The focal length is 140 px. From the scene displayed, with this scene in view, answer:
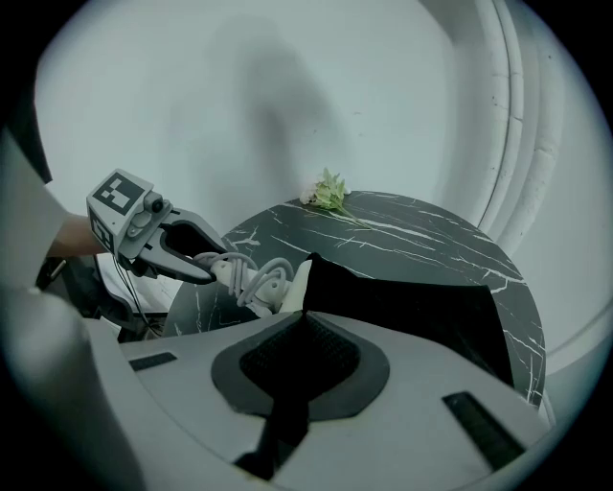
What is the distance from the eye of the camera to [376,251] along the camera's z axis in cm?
27.0

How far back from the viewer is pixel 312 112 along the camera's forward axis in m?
0.365

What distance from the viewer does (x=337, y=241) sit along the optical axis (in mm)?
310

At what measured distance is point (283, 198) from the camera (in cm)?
51.8

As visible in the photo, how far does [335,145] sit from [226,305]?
0.547 meters

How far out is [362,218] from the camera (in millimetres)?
373

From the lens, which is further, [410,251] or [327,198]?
[327,198]

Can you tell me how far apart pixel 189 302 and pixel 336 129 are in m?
0.617

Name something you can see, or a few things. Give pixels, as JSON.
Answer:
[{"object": "dryer", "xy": [256, 284]}]

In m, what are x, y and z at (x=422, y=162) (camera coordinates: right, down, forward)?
(0.515, -0.365, 0.494)

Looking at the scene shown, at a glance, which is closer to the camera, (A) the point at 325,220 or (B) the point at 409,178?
(A) the point at 325,220

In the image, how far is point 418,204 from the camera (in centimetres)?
40.3

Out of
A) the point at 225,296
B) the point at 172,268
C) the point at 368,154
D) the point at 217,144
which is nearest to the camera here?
the point at 172,268

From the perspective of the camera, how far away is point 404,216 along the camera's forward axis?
0.357m

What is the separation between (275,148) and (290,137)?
6.0 centimetres

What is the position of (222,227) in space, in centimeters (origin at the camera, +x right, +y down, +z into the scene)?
(-33.4, -6.5, 52.3)

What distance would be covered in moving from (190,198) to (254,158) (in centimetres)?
27.6

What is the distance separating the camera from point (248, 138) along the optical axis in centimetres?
37.8
